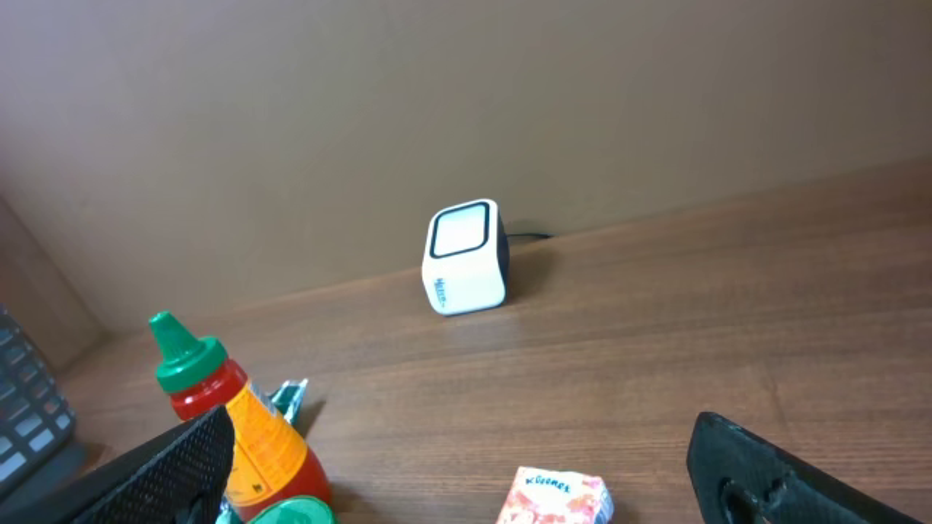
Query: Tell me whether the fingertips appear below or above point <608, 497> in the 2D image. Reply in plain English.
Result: The fingertips appear above point <608, 497> in the 2D image.
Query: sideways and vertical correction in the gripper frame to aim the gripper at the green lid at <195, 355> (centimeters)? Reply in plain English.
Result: The in-plane displacement from the gripper axis to the green lid at <195, 355> amounts to 16.3 cm left and 10.0 cm down.
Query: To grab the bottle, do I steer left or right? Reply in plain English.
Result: The lateral correction needed for the bottle is to the left.
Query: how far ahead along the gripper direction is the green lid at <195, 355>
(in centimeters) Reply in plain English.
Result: The fingertips would draw level with the green lid at <195, 355> after a forward move of 16.3 cm.
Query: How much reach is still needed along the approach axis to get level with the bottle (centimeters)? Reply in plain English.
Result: The fingertips would draw level with the bottle after a forward move of 15.0 cm.
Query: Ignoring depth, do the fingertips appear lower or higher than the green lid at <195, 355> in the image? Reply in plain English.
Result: In the image, the fingertips appear lower than the green lid at <195, 355>.
